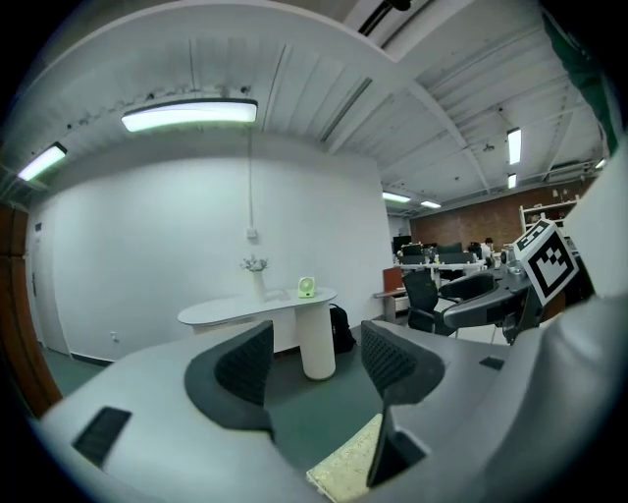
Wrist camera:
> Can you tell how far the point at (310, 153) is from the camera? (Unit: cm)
213 cm.
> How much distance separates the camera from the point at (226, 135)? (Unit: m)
1.58 m.
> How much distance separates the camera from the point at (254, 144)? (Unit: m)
1.76 m.
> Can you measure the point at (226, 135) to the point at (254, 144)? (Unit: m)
0.45 m.
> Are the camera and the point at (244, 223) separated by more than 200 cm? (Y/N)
N.
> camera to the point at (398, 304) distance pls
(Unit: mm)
2158 mm.
